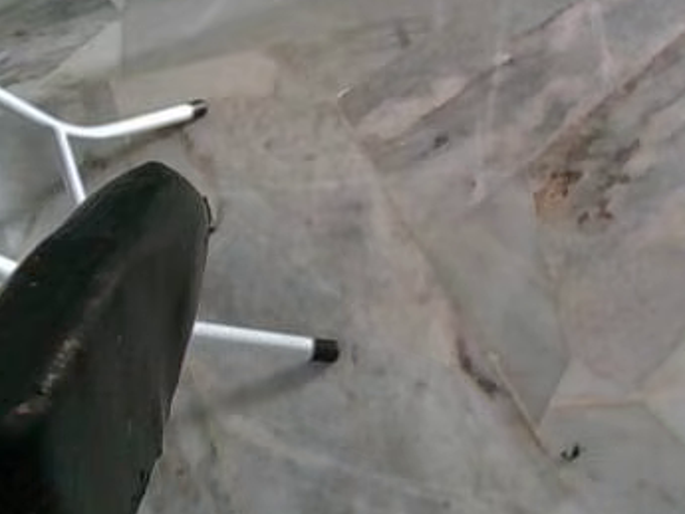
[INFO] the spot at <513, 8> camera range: 1263 mm.
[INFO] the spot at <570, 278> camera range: 934 mm.
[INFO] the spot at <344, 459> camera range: 860 mm.
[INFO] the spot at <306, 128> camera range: 1171 mm.
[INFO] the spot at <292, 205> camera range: 1085 mm.
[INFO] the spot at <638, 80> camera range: 1112 mm.
